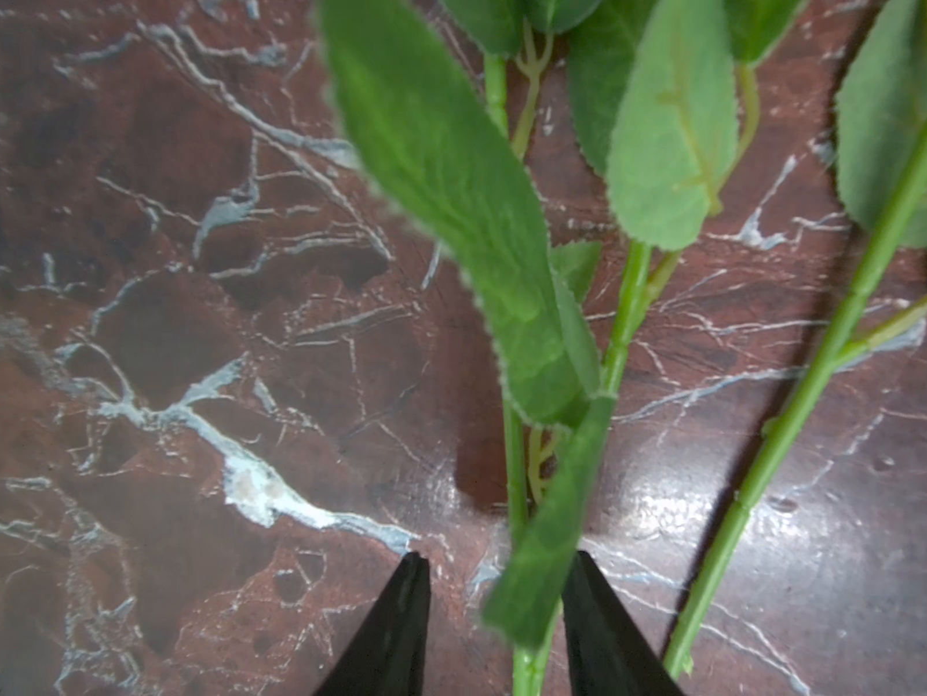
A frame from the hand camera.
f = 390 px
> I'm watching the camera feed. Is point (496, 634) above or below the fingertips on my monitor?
below
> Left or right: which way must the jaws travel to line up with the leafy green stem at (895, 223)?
right
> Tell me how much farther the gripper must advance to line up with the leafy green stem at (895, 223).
0.025 m
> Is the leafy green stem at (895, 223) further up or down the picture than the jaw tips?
up
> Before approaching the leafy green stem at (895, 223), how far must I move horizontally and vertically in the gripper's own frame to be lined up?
0.087 m right; 0.072 m up
